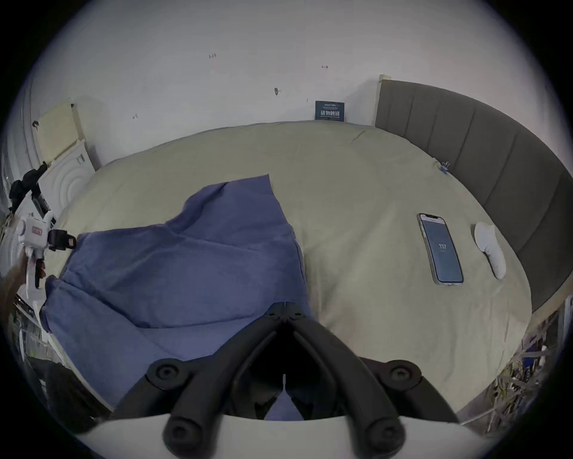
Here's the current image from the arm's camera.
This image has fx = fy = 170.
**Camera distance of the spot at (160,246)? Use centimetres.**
About 19.9 centimetres

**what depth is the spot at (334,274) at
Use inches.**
About 8.0 inches

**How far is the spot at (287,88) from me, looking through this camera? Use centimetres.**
About 72.4 centimetres

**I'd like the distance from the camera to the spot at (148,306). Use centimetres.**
About 15.4 centimetres

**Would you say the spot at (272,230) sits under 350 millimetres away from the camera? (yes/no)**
Yes

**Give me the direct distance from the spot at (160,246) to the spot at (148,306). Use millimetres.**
About 86 millimetres

